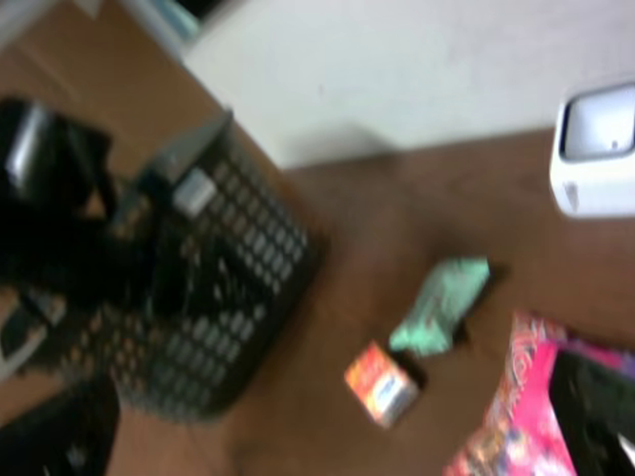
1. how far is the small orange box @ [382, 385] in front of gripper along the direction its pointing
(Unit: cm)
26.4cm
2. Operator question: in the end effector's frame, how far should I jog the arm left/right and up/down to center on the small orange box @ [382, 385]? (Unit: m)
Right: 0.061m, down: 0.250m
